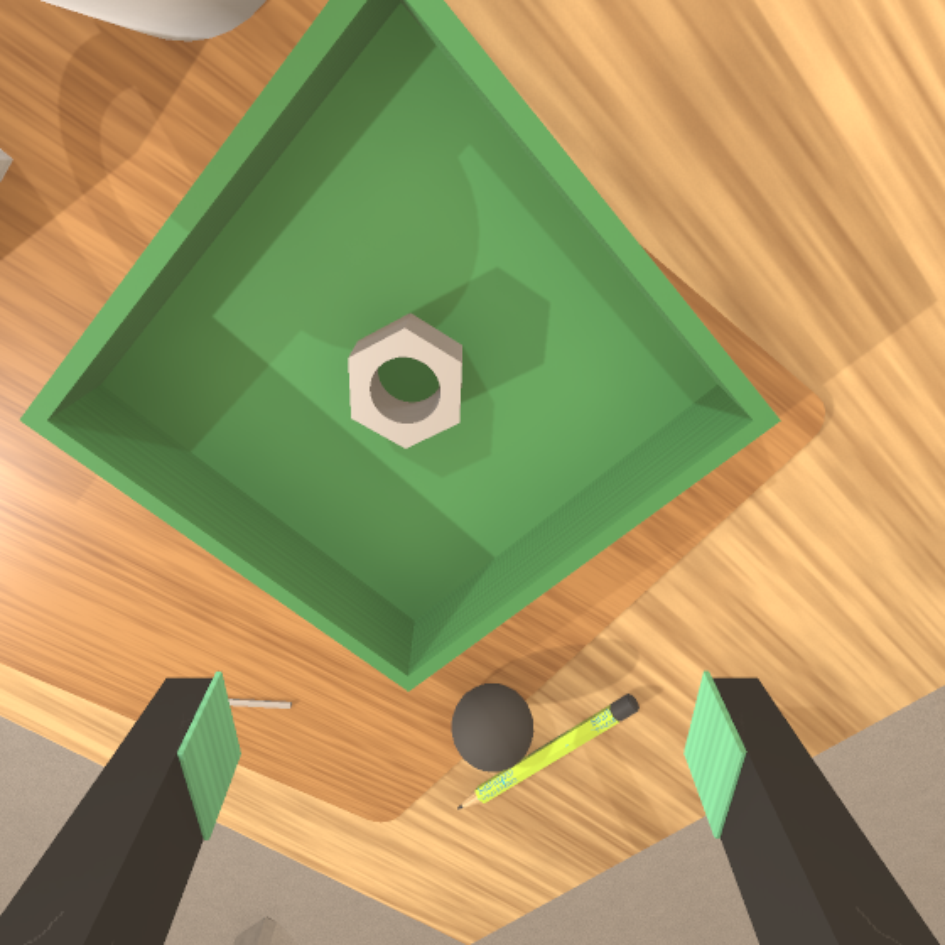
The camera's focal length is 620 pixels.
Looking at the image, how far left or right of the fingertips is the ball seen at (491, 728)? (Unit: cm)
right 1.1 centimeters
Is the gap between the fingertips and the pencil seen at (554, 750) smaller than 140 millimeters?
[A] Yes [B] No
[B]
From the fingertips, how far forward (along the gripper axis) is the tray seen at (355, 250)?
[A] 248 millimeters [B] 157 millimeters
[B]
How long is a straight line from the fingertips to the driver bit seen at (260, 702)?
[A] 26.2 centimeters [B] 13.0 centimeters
[A]
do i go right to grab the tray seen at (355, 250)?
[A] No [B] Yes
[A]
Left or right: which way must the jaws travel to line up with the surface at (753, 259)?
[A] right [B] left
[A]
